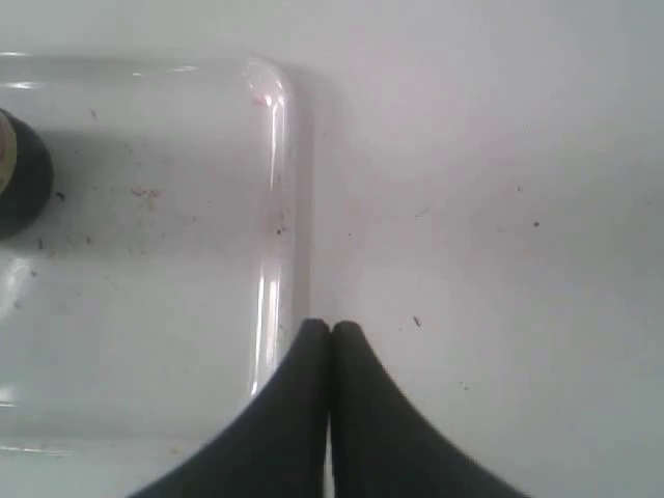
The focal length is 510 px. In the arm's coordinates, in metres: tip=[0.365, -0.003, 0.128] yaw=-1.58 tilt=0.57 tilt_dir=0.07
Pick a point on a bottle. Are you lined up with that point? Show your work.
Bottle: pixel (26, 166)
Spot straight below the gripper: (336, 349)
Error right in the image ≈ -0.140 m
Error up in the image ≈ 0.079 m
Image right, in the arm's axes = (cos(yaw), sin(yaw)) = (cos(-1.58), sin(-1.58)) = (-0.009, -1.000)
Image up, in the arm's axes = (-sin(yaw), cos(yaw)) = (1.000, -0.009)
Move = error right × image right + error up × image up = -0.140 × (-0.009, -1.000) + 0.079 × (1.000, -0.009) = (0.080, 0.139) m
New position = tip + move = (0.365, -0.003) + (0.080, 0.139) = (0.445, 0.136) m
Length of the move = √(0.080² + 0.139²) = 0.160 m
Lined up (within 0.02 m)? 0.160 ≥ 0.02, so no
